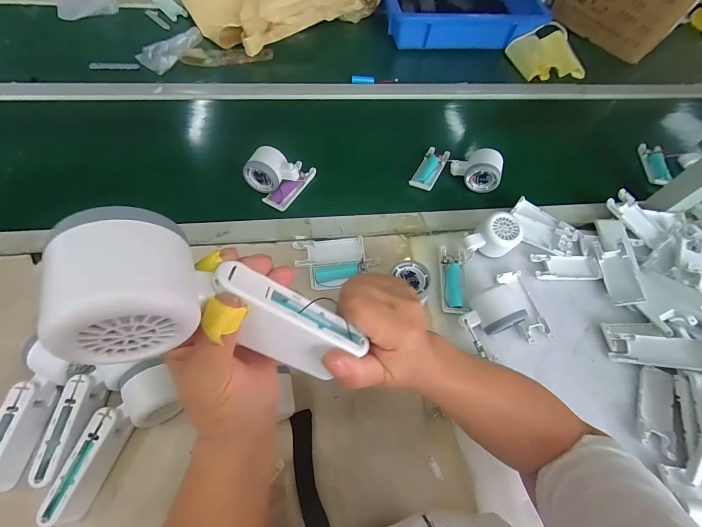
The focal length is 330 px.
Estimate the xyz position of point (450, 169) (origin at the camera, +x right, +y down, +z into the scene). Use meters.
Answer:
(0.180, -0.170, 0.591)

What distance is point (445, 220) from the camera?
53.6 cm

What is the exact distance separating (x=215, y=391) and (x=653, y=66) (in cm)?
151.8

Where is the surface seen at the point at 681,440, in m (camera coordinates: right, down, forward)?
(0.398, 0.213, 0.395)

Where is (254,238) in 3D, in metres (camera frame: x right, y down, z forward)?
(-0.151, -0.039, 0.510)

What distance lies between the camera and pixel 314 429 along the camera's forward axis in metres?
0.385

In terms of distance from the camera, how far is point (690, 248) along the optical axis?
0.519 m

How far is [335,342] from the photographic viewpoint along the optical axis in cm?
19.8

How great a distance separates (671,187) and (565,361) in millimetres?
383

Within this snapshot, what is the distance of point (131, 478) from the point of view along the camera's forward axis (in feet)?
1.166

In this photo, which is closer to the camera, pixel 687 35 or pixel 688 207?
pixel 688 207

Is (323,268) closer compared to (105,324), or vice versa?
(105,324)

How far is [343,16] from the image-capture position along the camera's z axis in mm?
792

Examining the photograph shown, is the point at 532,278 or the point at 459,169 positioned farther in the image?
the point at 459,169

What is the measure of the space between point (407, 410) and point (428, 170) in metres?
0.389

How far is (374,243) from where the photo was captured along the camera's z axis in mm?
513

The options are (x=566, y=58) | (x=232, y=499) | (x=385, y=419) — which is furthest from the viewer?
(x=566, y=58)

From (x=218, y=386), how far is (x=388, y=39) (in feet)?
2.895

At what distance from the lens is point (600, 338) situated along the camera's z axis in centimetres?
45.9

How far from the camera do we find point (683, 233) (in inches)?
20.96

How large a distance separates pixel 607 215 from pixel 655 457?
356 mm

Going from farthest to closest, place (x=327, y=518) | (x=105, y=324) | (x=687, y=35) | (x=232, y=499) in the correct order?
(x=687, y=35)
(x=327, y=518)
(x=232, y=499)
(x=105, y=324)

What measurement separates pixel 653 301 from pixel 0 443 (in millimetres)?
791
